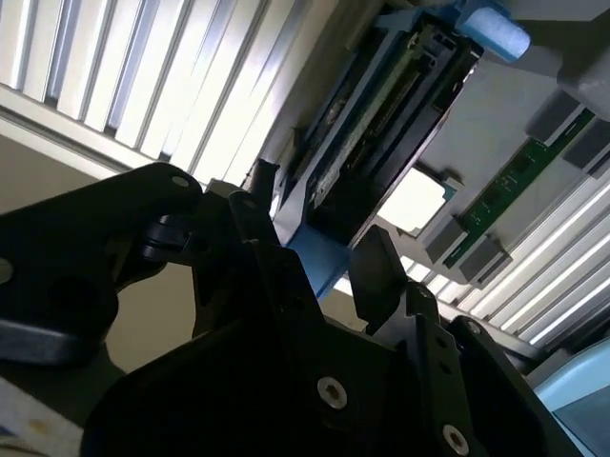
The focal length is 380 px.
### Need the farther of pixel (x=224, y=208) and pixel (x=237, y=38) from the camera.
pixel (x=237, y=38)

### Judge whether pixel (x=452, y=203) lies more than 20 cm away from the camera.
yes

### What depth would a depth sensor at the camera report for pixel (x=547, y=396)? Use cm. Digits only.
34.8

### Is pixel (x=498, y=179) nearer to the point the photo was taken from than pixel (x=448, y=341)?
no

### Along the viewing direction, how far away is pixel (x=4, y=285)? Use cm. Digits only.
5.7

